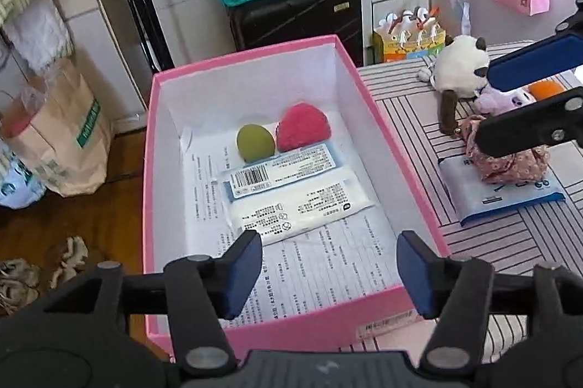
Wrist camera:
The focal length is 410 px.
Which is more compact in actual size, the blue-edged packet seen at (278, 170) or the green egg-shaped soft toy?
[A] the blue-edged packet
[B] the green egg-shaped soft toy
[B] the green egg-shaped soft toy

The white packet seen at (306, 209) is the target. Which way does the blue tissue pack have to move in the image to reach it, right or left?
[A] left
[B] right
[A] left

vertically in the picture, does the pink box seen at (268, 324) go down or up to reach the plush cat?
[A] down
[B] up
[B] up

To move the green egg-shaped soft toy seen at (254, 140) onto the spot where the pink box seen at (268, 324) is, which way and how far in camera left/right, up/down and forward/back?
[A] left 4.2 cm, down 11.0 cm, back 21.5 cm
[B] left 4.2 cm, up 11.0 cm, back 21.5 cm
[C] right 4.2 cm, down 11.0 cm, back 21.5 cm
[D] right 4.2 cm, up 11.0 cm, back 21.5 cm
[C] right 4.2 cm, down 11.0 cm, back 21.5 cm

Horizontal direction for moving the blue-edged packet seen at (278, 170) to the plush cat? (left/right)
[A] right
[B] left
[A] right

